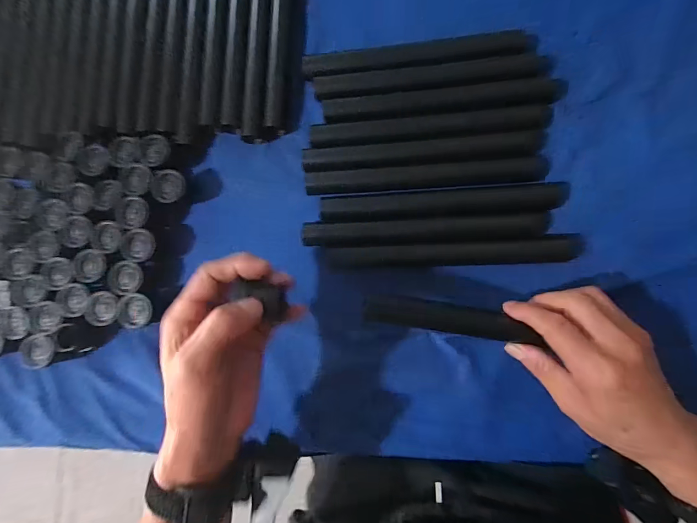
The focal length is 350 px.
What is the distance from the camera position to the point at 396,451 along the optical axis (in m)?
0.340

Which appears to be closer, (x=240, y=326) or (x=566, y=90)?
(x=240, y=326)

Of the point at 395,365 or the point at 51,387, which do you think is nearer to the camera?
the point at 395,365

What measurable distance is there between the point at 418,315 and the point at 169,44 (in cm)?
41.4

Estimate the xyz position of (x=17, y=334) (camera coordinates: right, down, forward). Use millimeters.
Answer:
(-356, 79, 379)

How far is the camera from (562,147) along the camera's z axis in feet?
1.129

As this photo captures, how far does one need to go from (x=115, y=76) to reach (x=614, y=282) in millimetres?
582

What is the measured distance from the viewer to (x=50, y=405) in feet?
1.306

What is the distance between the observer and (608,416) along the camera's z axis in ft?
0.829

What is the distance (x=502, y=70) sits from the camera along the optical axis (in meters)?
0.354

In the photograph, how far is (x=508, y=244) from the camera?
0.351 m

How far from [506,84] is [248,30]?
0.286 meters

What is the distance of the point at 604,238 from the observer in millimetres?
330

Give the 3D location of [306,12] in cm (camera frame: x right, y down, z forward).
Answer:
(-4.8, -28.4, 40.1)

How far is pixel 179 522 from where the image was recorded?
23.7 centimetres

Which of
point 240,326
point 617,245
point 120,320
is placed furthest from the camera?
point 120,320

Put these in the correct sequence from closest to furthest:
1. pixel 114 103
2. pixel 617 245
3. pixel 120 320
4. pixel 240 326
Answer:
pixel 240 326 → pixel 617 245 → pixel 120 320 → pixel 114 103

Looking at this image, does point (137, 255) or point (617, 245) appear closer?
point (617, 245)

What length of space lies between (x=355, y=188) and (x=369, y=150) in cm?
4.6

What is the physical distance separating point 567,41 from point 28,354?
2.160ft

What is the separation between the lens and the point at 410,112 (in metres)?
0.377

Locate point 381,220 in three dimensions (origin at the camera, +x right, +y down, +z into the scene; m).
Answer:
(0.035, -0.043, 0.370)

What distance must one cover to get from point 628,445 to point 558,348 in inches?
3.22
